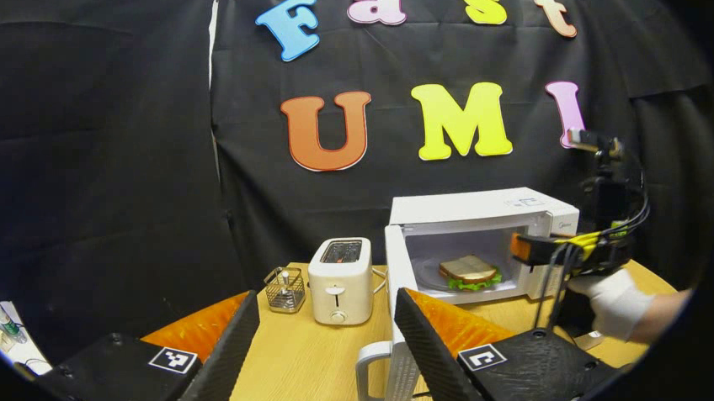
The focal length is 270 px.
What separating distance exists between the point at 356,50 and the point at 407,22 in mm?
249

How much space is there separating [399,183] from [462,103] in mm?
401

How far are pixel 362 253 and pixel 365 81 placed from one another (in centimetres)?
65.9

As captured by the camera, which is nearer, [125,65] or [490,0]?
[125,65]

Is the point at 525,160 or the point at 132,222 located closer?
the point at 132,222

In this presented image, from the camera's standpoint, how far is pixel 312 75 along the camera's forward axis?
33.63 inches

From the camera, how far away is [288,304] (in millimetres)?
588

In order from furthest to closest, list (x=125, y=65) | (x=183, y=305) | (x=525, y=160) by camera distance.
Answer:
(x=525, y=160)
(x=183, y=305)
(x=125, y=65)

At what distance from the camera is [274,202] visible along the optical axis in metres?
0.914

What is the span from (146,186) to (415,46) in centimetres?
105.1

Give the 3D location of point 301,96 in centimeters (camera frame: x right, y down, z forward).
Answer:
(-19.0, -41.7, 86.7)

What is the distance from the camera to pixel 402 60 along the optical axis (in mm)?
831

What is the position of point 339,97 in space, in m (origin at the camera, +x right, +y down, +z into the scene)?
(-0.055, -0.405, 0.864)

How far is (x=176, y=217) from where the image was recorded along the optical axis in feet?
2.331

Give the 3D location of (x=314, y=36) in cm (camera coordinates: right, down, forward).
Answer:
(-14.5, -69.1, 81.8)

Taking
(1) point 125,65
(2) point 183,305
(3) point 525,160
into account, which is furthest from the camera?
(3) point 525,160

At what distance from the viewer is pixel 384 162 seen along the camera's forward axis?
0.897 meters

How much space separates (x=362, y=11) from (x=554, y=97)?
0.843 meters

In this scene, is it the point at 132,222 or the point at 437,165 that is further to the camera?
the point at 437,165

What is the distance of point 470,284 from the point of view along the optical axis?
1.761 ft

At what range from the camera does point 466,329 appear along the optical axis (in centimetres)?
9.9

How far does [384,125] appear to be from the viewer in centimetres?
87.8

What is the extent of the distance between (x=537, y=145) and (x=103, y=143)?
1420 millimetres
